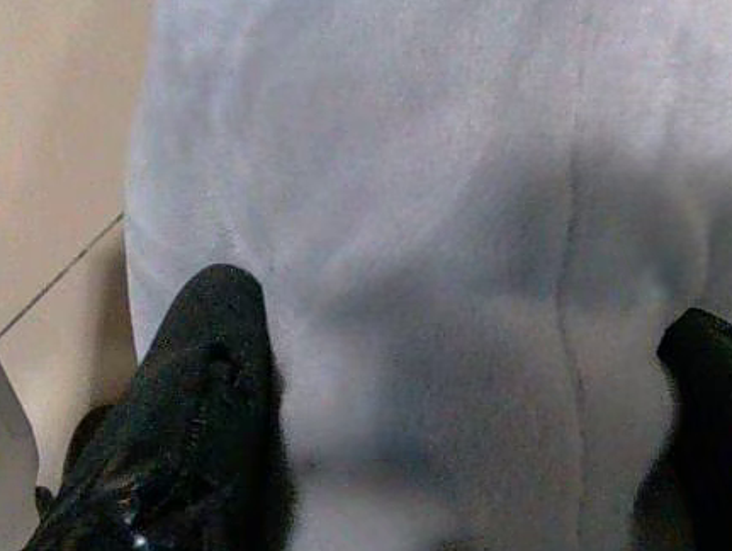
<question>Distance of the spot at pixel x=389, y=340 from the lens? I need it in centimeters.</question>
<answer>7.5 cm</answer>
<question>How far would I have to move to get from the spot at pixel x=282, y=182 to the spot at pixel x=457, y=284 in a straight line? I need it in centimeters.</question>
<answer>2.8 cm</answer>
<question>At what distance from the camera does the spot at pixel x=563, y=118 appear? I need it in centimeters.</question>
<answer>7.4 cm</answer>
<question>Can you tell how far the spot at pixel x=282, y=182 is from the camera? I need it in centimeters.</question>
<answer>8.7 cm</answer>
